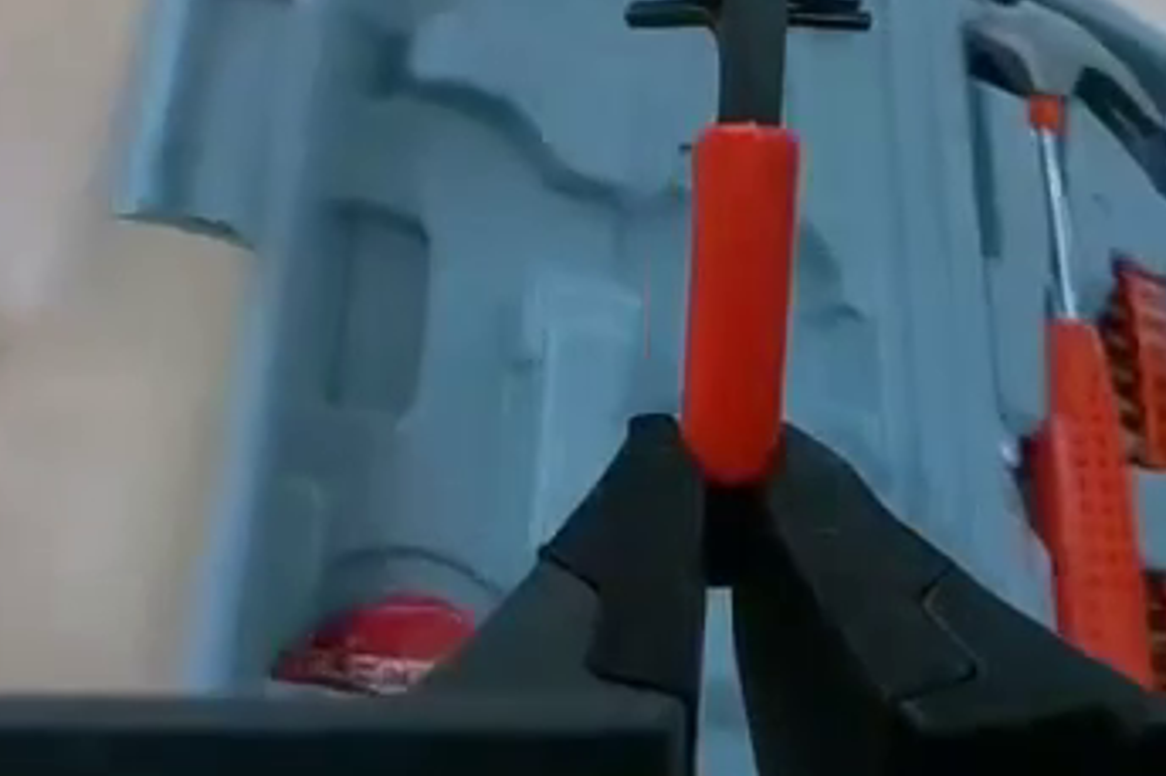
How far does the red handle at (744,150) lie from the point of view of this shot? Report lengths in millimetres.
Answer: 91 millimetres.
